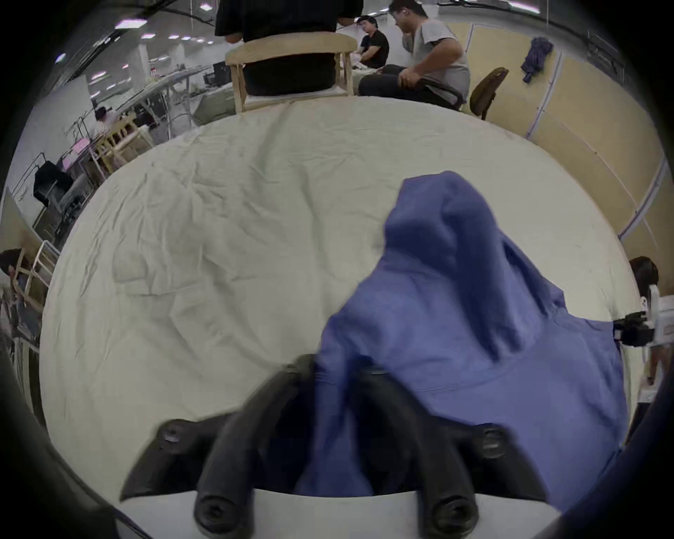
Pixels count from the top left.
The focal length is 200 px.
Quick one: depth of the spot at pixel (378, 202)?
16.8 centimeters
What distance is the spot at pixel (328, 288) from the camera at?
12.6 centimeters
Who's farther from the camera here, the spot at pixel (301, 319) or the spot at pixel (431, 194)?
the spot at pixel (431, 194)
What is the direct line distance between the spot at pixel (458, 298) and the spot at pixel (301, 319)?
10.7 centimeters
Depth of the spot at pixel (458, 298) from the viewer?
12.2 centimeters
